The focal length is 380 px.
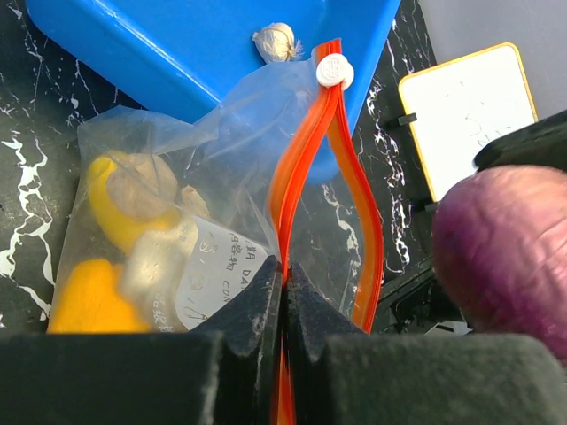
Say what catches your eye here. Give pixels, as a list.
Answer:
- red-orange zipper (310, 150)

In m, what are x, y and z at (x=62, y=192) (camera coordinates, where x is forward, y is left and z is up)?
(0.323, 0.186, 0.017)

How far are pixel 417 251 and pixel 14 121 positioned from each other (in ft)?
1.796

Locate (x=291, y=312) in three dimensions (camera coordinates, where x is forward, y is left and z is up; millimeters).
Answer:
(92, -2, -24)

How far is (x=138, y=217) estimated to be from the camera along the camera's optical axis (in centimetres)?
28.3

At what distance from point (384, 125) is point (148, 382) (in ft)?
2.030

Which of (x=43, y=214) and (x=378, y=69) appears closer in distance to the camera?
(x=43, y=214)

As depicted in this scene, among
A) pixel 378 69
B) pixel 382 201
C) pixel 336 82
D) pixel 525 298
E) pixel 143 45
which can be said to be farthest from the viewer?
pixel 378 69

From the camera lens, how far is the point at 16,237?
299mm

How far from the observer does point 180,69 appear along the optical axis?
0.882 ft

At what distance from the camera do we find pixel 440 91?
23.72 inches

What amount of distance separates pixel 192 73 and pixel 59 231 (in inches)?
6.76

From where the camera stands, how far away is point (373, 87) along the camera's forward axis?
605 mm

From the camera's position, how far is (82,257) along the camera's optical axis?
11.36 inches

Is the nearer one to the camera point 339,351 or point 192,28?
point 339,351

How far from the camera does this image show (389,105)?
0.623m

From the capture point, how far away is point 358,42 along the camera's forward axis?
1.433 feet

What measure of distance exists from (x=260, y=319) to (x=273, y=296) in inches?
0.66
